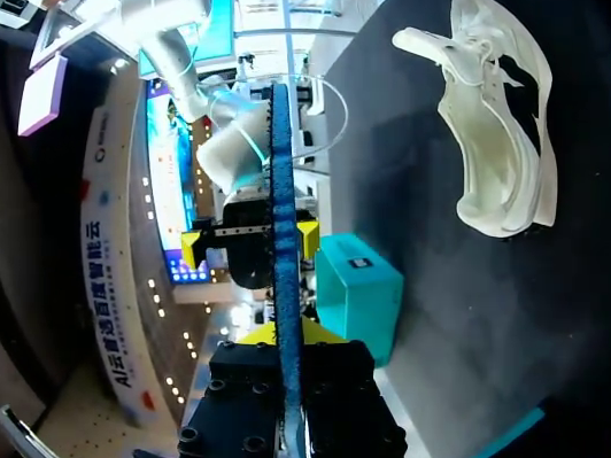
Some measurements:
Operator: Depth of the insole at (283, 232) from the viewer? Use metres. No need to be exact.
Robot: Approximately 0.07 metres.
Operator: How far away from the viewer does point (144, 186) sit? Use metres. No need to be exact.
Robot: The depth is 5.84 metres.
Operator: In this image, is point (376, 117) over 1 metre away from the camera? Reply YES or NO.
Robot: NO
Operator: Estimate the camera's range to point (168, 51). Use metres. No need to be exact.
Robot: Looks like 0.32 metres.
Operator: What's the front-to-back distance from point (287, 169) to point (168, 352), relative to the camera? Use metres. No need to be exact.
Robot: Approximately 5.76 metres.
